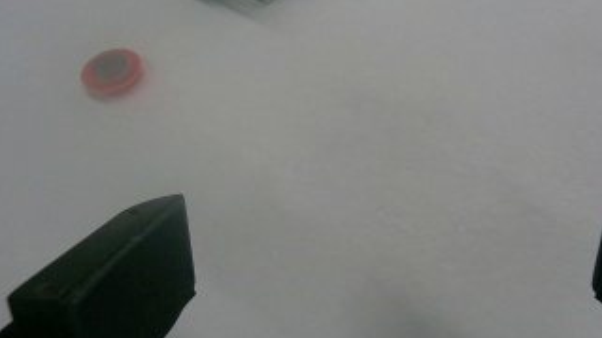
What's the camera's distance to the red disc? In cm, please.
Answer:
The red disc sits about 20.5 cm away.
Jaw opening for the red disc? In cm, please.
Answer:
About 3.0 cm across.
